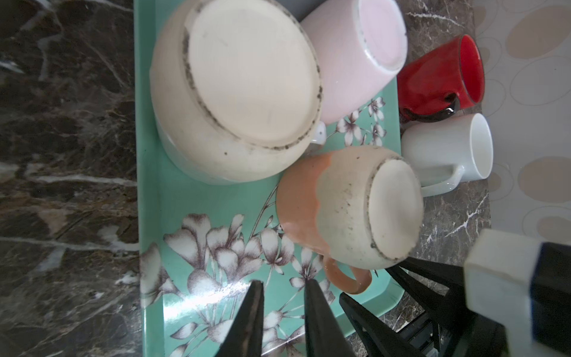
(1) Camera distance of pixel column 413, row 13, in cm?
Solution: 36.7 centimetres.
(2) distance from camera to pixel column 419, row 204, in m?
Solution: It's about 0.150 metres away.
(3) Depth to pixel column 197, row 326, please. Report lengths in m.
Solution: Looks like 0.155 metres.
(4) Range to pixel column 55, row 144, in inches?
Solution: Pixel column 55, row 144 sits about 4.8 inches away.
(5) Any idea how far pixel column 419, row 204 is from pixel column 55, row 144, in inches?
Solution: Best guess: 9.7 inches.
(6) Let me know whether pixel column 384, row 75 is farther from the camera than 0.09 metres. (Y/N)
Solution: Y
